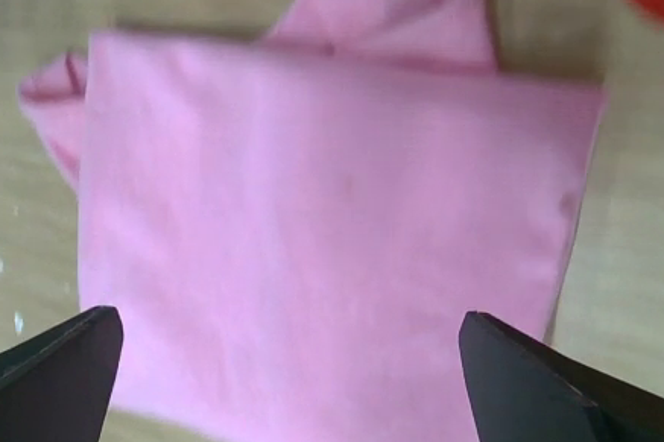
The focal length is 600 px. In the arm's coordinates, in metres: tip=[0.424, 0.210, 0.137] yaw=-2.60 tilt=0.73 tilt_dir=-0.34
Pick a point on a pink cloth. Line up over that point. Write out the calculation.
Pink cloth: pixel (303, 199)
Going straight down, the gripper lands at: (398, 233)
Error right in the picture ~ -0.040 m
Error up in the picture ~ 0.007 m
Picture right, in the arm's axes = (cos(yaw), sin(yaw)) = (cos(-2.60), sin(-2.60)) = (-0.857, -0.516)
Picture up, in the arm's axes = (-sin(yaw), cos(yaw)) = (0.516, -0.857)
Move = error right * picture right + error up * picture up = -0.040 * (-0.857, -0.516) + 0.007 * (0.516, -0.857) = (0.038, 0.015) m
Target = tip + move = (0.424, 0.210) + (0.038, 0.015) = (0.462, 0.225) m
Distance to move = sqrt(0.038**2 + 0.015**2) = 0.041 m
Lined up before moving (within 0.02 m)? 0.041 >= 0.02, so no
